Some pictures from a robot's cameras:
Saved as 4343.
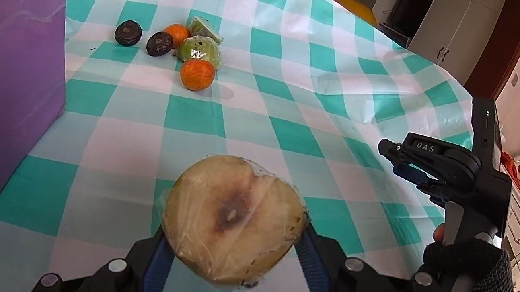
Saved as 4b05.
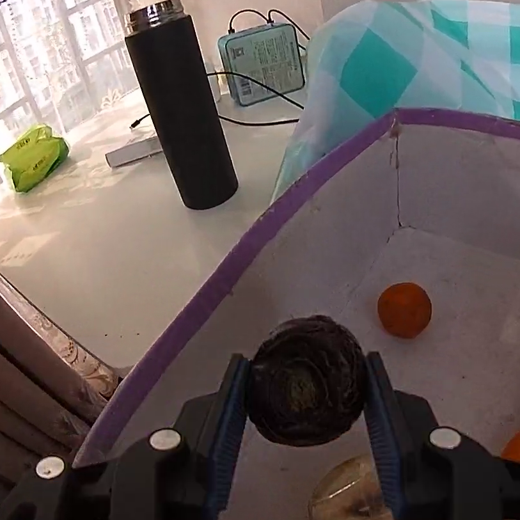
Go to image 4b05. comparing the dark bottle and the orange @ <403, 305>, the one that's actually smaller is the orange.
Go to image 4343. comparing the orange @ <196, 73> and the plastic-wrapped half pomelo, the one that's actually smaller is the orange.
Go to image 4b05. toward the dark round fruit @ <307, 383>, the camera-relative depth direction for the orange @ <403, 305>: closer
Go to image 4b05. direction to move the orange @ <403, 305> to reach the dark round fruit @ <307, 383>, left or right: left
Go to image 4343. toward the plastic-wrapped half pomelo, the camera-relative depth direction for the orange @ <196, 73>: closer
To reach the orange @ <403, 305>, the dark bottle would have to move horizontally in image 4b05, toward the right.
